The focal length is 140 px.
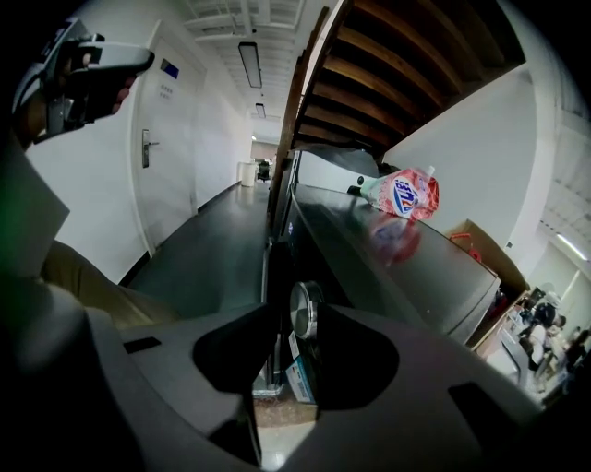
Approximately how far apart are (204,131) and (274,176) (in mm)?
1385

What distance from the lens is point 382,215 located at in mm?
379

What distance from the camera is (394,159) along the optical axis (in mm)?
1450

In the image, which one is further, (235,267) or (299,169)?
(235,267)

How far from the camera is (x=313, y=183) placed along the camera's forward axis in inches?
29.42

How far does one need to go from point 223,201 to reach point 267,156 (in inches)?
153.61

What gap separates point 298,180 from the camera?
0.848 m

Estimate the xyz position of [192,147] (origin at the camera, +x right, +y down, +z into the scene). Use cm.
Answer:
(-141.1, -121.3, 145.0)

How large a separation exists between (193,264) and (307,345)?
1363 millimetres

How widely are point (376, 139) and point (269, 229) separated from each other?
1.881 metres

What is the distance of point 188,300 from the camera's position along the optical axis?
2.626ft

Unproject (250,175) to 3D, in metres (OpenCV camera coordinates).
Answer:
(-1.512, -2.041, 4.307)

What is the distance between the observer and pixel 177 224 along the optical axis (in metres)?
1.477

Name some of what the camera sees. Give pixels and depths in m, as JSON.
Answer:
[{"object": "dial", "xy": [304, 313], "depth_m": 0.137}]

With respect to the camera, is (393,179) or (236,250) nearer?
(393,179)

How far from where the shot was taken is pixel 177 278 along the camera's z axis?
92.1 centimetres

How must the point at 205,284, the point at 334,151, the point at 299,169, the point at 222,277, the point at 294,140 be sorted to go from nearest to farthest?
the point at 334,151
the point at 299,169
the point at 205,284
the point at 222,277
the point at 294,140

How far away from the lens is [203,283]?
0.970 m
